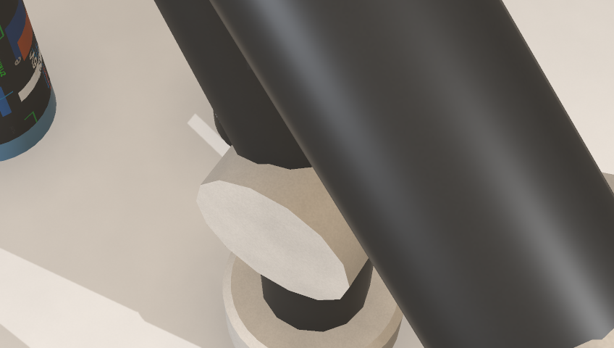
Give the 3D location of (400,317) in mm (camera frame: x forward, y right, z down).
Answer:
(448, 43, 66)

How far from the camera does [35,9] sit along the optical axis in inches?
22.85

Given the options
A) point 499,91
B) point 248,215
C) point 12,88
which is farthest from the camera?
point 12,88

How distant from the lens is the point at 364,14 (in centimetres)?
17.6

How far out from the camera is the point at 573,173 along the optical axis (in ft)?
0.61

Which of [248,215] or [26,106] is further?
[26,106]

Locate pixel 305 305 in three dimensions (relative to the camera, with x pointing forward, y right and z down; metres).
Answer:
(0.417, 0.000, 0.056)

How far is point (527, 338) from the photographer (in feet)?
0.60

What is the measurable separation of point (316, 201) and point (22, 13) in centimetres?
21.9

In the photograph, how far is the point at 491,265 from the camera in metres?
0.18

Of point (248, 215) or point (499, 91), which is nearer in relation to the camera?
point (499, 91)

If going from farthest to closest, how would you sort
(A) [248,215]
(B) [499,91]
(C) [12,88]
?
1. (C) [12,88]
2. (A) [248,215]
3. (B) [499,91]

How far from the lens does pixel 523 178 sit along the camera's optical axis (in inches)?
7.12

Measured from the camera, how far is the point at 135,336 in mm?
475

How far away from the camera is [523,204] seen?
18.0cm

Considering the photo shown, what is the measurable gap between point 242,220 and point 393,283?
0.527 feet

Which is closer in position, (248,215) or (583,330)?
(583,330)

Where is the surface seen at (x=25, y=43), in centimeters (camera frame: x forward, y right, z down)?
(48.2, -13.9, -6.4)

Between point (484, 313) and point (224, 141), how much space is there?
1.181 feet

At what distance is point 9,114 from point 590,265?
0.38 m

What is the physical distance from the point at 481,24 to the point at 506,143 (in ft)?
0.07

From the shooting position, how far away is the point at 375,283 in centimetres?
45.4
